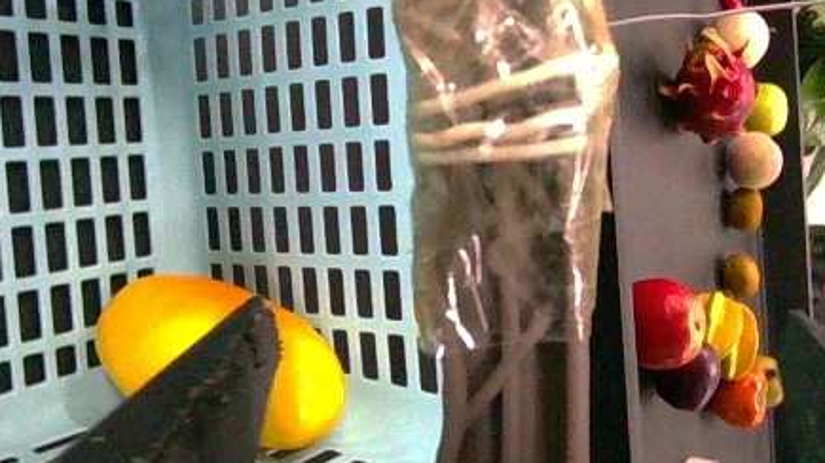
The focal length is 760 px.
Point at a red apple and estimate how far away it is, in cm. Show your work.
Position in the image: (668, 310)
Edge pixels: (670, 279), (670, 367)
Size in the image = 367 − 279 = 88 px
Real size ≈ 9.4 cm
Depth = focal length × real size ÷ size in the image = 760 × 9.4 ÷ 88 = 81.2 cm
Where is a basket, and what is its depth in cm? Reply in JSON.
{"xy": [124, 71], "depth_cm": 35.7}
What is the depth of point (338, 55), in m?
0.325
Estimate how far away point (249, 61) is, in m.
0.350
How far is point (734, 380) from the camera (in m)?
1.035
